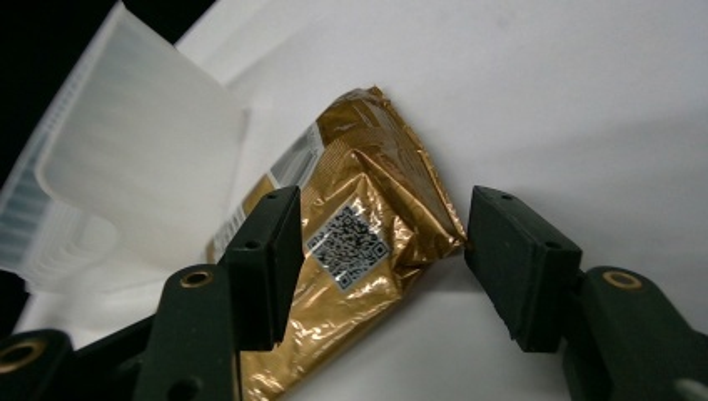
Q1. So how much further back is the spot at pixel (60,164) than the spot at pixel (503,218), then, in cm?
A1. Roughly 7.8 cm.

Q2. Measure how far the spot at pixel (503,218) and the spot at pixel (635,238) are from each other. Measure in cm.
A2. Roughly 3.6 cm.

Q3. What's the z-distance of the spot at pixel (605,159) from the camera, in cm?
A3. Roughly 9.6 cm.

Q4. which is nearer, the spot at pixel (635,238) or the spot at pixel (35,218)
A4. The spot at pixel (635,238).

